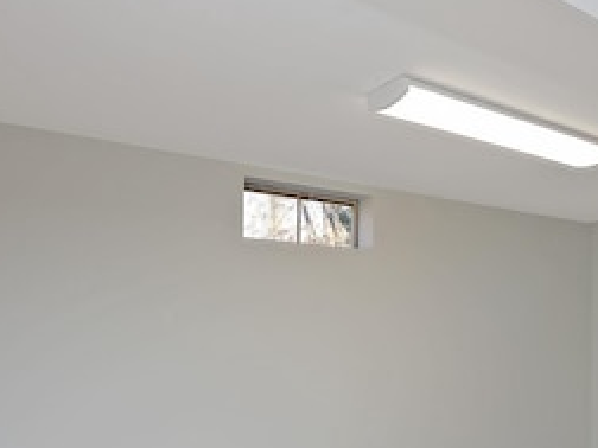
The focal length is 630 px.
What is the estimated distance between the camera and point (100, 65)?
2668 millimetres

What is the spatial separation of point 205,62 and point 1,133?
1.43 meters

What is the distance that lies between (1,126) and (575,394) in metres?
4.34

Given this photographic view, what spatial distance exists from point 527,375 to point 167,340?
2.79 m

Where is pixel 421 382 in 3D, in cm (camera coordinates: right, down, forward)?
(85, 112, 431)

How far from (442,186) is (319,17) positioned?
2.31 m

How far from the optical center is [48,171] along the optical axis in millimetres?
3569

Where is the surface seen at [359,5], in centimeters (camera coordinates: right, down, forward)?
(20, -62, 197)

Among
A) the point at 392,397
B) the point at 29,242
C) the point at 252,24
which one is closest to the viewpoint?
the point at 252,24

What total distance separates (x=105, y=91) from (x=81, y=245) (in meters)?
0.95

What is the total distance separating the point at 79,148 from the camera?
365 centimetres

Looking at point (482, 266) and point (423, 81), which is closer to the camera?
point (423, 81)

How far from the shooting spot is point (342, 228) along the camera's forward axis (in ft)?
14.2

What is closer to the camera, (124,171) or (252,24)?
(252,24)

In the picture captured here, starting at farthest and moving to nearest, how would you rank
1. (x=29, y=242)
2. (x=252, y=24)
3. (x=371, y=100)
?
1. (x=29, y=242)
2. (x=371, y=100)
3. (x=252, y=24)

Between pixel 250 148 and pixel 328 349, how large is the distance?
1309 mm

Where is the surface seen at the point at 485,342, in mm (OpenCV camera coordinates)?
(1411, 898, 4602)

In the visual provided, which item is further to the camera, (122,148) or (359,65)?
(122,148)

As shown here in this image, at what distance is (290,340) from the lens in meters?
3.94

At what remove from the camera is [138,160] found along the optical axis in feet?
12.3

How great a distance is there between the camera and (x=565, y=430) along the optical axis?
4.86 meters

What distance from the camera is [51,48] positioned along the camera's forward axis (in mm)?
2563

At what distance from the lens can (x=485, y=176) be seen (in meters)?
3.85
